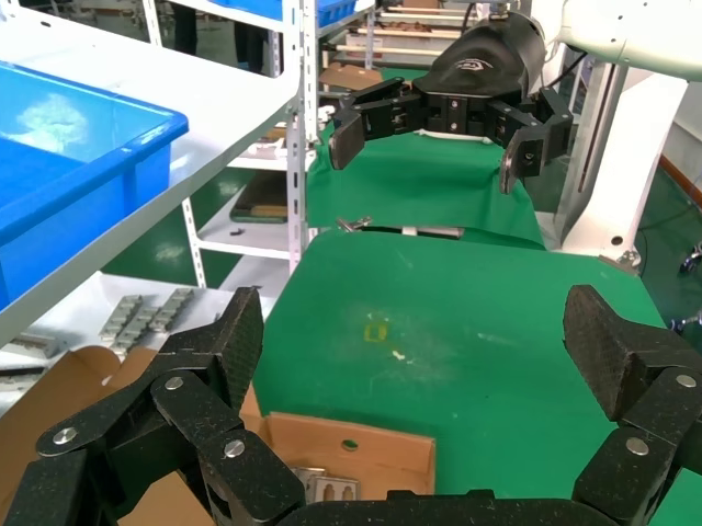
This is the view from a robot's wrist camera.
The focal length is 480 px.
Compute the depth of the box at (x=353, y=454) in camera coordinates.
19.8 in.
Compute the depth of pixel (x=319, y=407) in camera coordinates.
22.6 in.
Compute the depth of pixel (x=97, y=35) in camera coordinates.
27.8 in.
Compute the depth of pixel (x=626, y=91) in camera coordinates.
62.2 in.
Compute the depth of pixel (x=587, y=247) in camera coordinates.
75.0 in.
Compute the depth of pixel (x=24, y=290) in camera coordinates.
11.7 in.
